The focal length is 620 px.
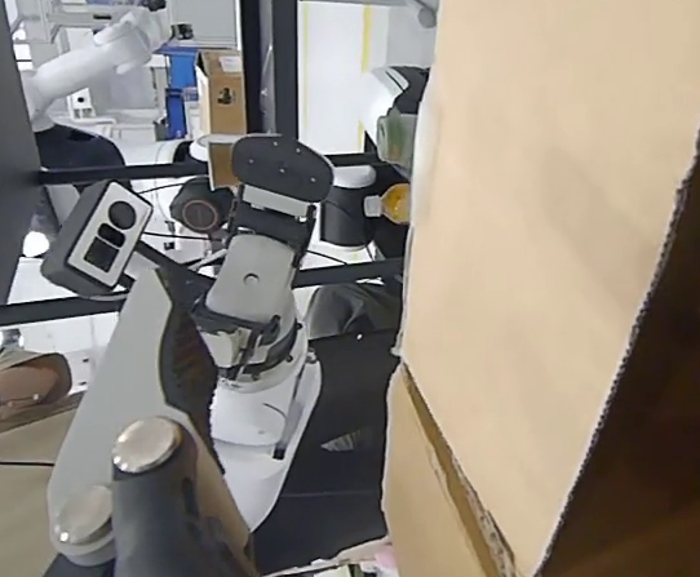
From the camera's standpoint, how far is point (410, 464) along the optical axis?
0.262 meters

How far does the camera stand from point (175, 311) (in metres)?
0.113

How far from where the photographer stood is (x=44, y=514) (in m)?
0.918

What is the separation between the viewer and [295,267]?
1.322 ft

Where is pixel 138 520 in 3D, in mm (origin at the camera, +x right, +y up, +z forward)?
(-23, -26, 81)

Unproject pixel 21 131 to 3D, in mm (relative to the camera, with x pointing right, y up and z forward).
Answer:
(-424, 204, 898)

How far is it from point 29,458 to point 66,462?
3.128 feet

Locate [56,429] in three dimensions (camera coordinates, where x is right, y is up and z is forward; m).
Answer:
(-0.392, -0.188, 0.987)

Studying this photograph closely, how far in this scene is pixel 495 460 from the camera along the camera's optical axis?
19.7 centimetres

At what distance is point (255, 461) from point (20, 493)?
0.527 meters

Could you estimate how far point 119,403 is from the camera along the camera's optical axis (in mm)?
100

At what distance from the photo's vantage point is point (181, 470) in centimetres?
8.7

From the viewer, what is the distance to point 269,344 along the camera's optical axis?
16.95 inches

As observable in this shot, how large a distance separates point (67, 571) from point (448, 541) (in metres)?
0.159

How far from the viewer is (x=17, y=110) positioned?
0.882 m
